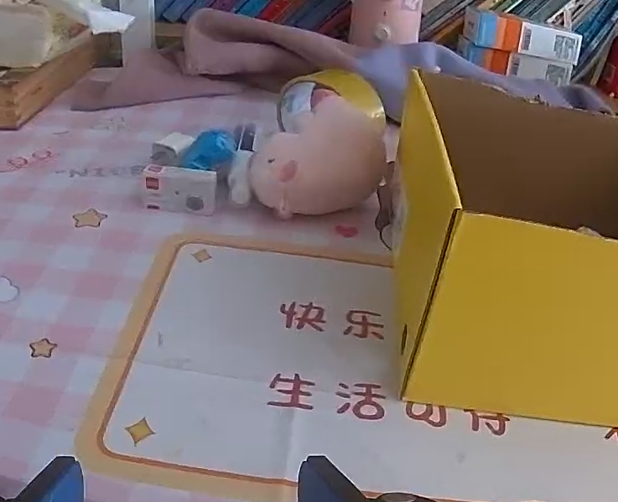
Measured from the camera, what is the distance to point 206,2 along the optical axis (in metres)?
0.795

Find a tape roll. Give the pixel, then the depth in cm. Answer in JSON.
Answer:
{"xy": [330, 95], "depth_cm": 48.3}

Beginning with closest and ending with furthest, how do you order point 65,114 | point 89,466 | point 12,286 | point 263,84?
point 89,466 < point 12,286 < point 65,114 < point 263,84

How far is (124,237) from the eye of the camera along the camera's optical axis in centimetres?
43.6

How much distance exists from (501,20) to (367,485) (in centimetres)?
61.6

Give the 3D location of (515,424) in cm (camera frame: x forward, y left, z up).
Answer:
(33.0, -11.9, -9.3)

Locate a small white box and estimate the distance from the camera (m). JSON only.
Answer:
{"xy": [179, 193], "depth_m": 0.463}

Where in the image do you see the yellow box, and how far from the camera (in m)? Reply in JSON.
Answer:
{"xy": [569, 300], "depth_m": 0.290}

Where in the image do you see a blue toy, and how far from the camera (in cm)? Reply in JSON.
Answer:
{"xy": [213, 151], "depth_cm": 48.4}

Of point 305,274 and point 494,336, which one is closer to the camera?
point 494,336

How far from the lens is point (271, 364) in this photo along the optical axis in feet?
1.136

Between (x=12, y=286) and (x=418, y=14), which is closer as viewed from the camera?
(x=12, y=286)

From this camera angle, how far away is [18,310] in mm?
356

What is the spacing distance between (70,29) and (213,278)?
1.242 feet

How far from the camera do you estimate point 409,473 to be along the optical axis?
29.4cm

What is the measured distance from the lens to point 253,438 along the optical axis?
300 millimetres

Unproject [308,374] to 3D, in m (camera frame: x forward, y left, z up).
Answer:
(0.343, 0.000, -0.068)

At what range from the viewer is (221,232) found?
452 millimetres

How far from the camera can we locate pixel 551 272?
0.928 feet

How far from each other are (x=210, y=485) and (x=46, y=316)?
0.517ft

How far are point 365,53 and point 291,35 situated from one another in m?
0.082
